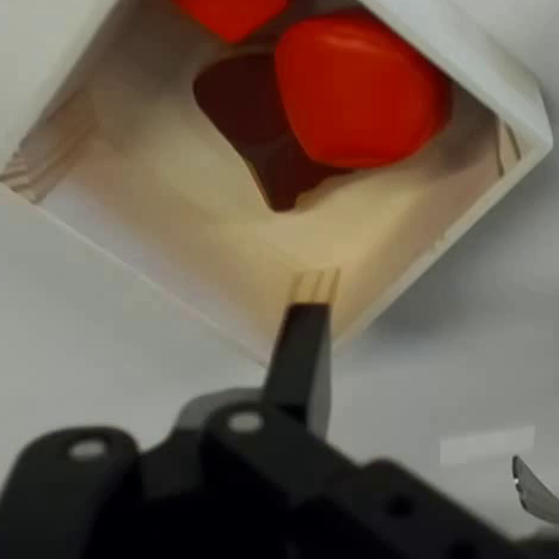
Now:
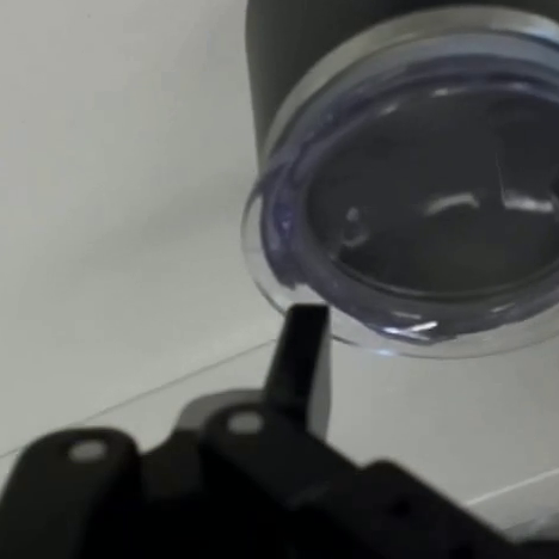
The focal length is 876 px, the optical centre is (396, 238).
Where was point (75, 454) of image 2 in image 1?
on the gripper
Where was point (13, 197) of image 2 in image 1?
out of view
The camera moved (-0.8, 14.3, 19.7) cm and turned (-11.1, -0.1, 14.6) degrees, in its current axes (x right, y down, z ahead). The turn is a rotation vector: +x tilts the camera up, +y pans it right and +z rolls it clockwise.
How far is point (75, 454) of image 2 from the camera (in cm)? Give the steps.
Same point in image 1: it moves with the camera, so can't triangulate
Estimated depth ≈ 10.6 cm
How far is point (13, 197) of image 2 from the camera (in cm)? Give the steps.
Same point in image 1: out of view, so can't triangulate
Estimated depth ≈ 30.5 cm
